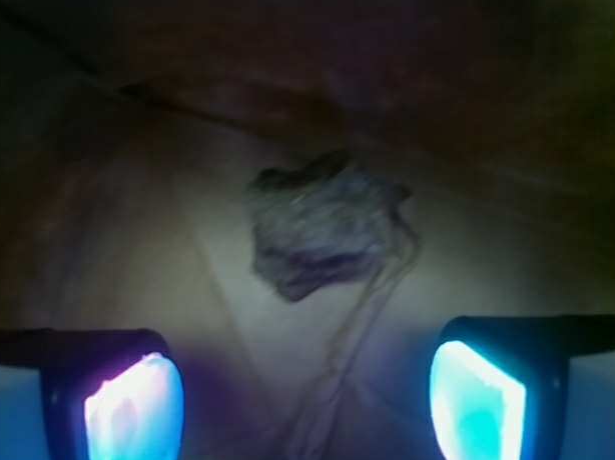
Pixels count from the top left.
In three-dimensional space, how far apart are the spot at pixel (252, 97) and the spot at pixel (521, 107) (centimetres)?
6.8 centimetres.

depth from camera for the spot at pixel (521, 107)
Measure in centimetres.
7.5 centimetres.

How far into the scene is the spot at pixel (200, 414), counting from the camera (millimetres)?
86 millimetres.

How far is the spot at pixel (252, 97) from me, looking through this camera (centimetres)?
9.3 centimetres.

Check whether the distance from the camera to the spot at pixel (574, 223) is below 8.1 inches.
Yes.

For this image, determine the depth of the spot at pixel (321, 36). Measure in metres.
0.072 metres.

